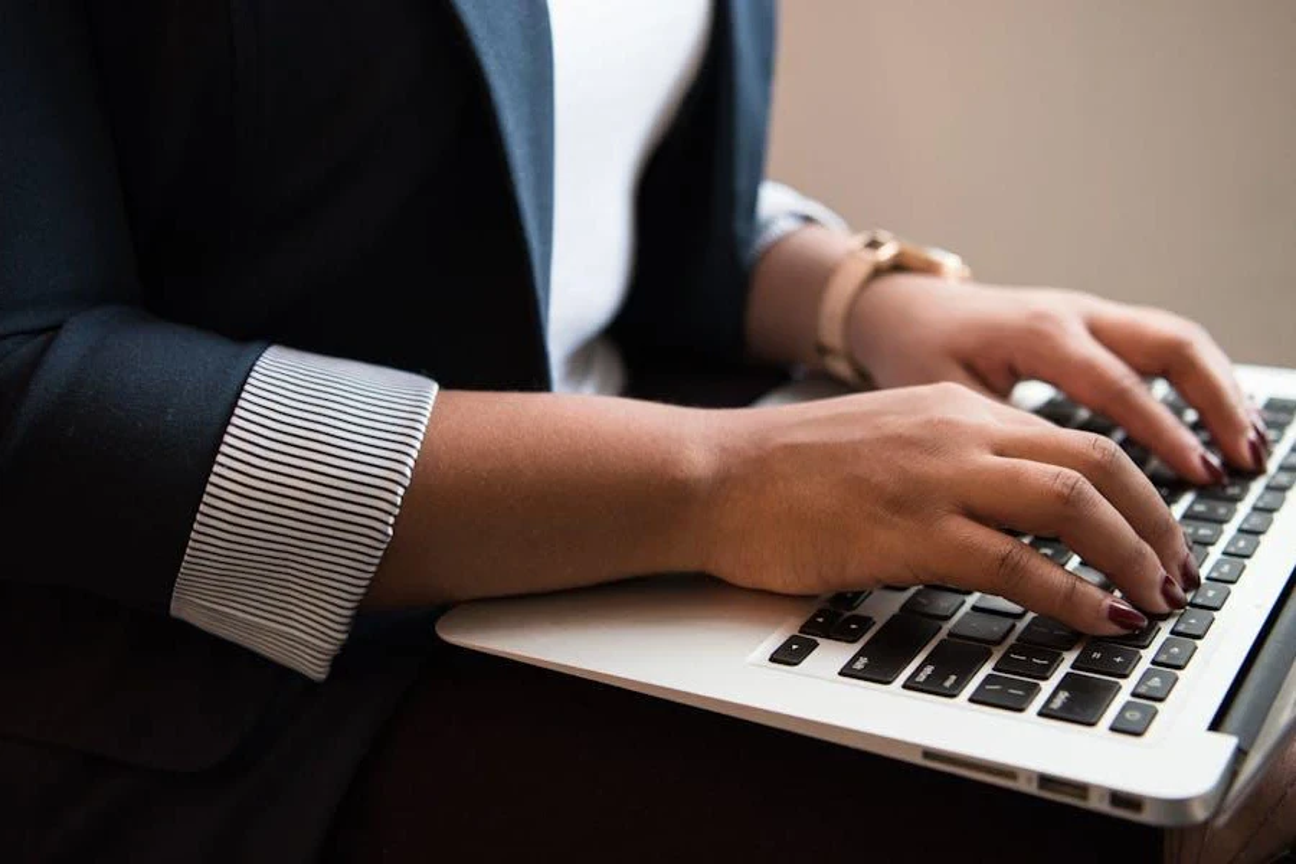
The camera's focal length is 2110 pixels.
- what depth is the striped shirt cuff seen at column 301, row 504 at
Options: 28.5cm | 18.0cm | 45.1cm | 71.4cm
- 71.4cm
- Depth estimate for the keyboard key seen at column 890, row 648, please.
Options: 18.9cm | 69.4cm | 36.2cm
- 69.4cm
